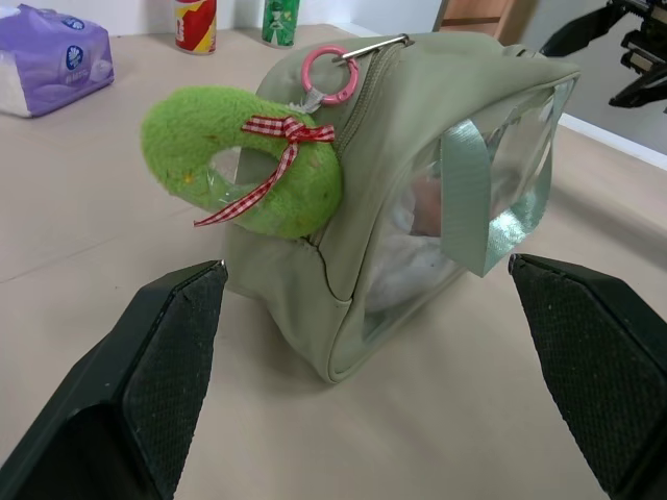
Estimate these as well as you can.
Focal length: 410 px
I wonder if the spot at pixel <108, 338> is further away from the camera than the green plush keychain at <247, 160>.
no
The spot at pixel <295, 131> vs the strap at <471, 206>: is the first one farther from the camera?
no
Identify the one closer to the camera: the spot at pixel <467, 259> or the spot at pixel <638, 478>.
spot at pixel <638, 478>
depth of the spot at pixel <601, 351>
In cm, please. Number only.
6.9
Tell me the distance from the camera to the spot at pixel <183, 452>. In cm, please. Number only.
7.4
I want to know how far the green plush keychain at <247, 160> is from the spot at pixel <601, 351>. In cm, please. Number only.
14.6
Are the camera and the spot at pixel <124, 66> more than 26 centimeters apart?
yes
